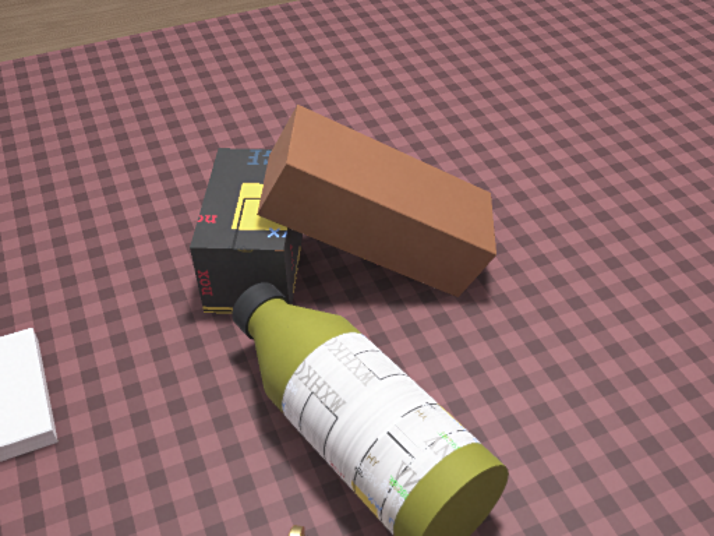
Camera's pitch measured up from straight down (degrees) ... 45
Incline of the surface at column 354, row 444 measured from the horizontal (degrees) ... 50
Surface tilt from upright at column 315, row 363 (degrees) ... 68
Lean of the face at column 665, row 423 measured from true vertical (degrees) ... 90
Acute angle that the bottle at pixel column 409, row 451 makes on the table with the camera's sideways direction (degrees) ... 51
